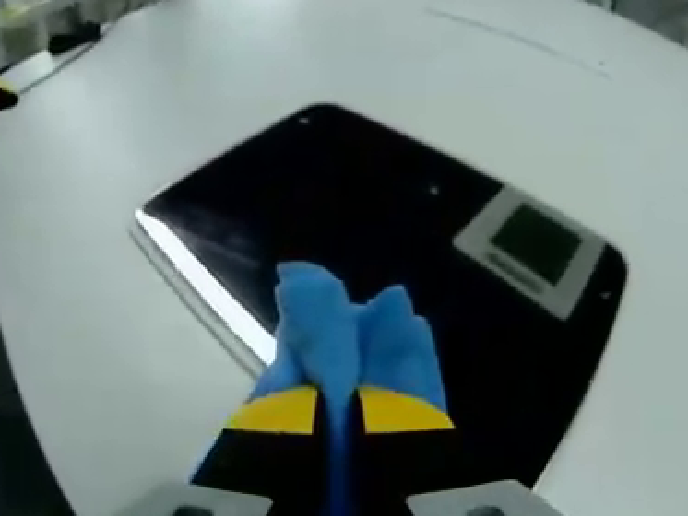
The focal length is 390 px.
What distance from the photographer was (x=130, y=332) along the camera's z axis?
0.150m

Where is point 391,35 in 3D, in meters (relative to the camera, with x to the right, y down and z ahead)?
(0.056, -0.239, 0.374)

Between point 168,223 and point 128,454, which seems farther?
point 168,223

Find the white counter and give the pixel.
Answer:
(666, 96)

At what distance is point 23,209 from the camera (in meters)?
0.199

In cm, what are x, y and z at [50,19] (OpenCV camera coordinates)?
(-150.4, -119.5, 130.0)

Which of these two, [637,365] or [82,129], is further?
[82,129]

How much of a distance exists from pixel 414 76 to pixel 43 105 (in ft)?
1.251

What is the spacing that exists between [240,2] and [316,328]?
58.4 cm

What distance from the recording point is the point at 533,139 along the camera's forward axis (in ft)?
0.808

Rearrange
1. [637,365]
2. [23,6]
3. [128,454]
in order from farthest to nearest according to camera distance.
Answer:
[23,6] > [637,365] > [128,454]

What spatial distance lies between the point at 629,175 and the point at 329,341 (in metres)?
0.251

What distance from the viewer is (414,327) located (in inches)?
5.14

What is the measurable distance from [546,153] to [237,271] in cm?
21.3

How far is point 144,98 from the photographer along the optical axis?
0.288m

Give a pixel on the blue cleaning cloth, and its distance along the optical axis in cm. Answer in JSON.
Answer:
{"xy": [344, 327], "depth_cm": 12.1}

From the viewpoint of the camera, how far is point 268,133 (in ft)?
0.773

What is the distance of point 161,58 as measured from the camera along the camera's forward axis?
0.354 m

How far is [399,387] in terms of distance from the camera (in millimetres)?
119
